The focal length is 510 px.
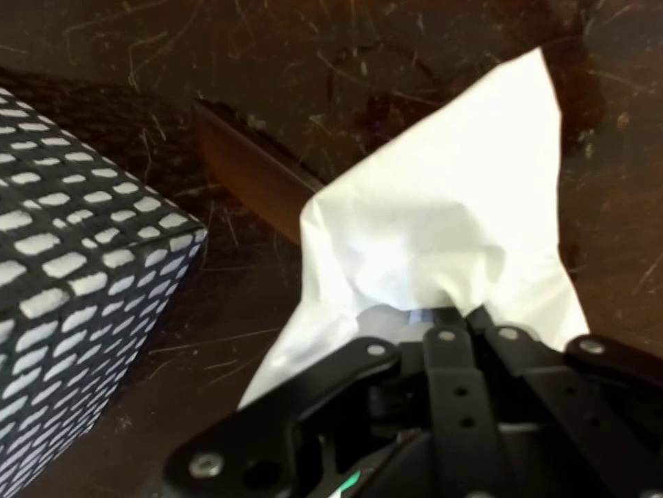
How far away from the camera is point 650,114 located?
0.16 meters

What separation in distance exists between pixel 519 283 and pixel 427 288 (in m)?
0.03

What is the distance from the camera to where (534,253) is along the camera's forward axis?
14.1cm

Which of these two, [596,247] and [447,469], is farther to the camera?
[596,247]

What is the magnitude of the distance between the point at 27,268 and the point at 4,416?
0.04 meters

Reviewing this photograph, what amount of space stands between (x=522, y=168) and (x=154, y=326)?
152 millimetres

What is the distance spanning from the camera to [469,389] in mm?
97

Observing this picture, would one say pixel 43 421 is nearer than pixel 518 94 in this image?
No

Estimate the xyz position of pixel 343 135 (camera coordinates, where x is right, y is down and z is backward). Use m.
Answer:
(0.004, -0.039, -0.177)

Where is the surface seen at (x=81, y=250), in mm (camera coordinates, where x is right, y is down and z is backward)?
(-64, 0, -135)

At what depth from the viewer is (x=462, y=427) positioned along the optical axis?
0.284 feet

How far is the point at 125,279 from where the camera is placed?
0.15m

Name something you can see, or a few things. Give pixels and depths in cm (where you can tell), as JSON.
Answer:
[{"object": "patterned tissue box", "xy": [18, 263], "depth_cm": 11.8}, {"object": "coat hanger", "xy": [253, 169]}, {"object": "crumpled white tissue", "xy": [447, 220], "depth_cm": 13.4}]

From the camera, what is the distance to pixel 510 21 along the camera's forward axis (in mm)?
160

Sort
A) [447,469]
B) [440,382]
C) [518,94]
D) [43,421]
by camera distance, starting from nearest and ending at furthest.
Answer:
[447,469], [440,382], [518,94], [43,421]

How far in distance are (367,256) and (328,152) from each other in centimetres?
5.3

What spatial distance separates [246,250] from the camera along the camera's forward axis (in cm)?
19.3

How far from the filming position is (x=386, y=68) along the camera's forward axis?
0.17 m
